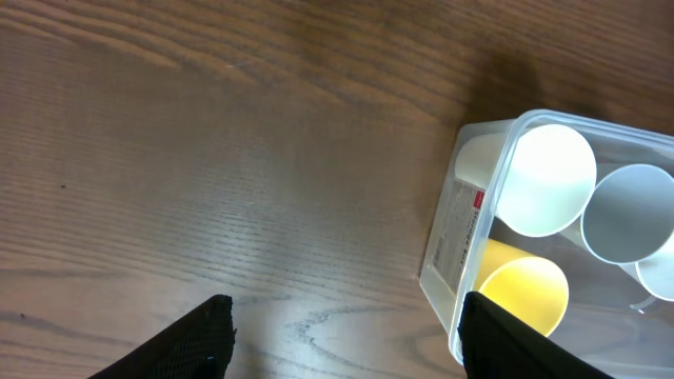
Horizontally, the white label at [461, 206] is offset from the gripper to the right.
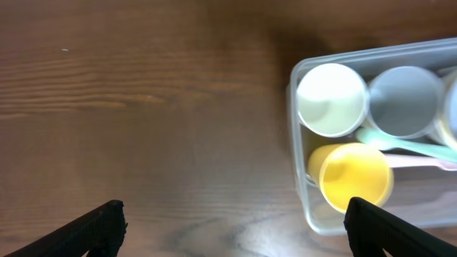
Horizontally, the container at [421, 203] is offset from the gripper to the right.
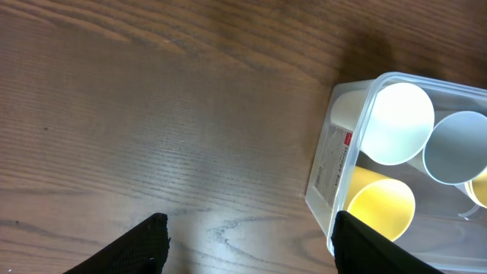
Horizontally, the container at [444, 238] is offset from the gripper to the right.
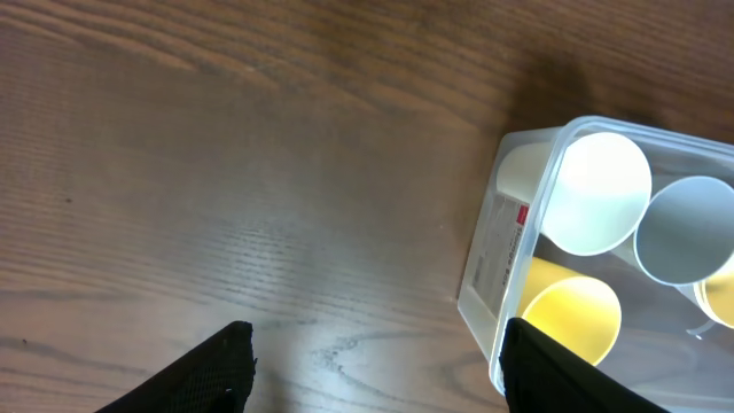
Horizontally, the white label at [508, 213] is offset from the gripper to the right.
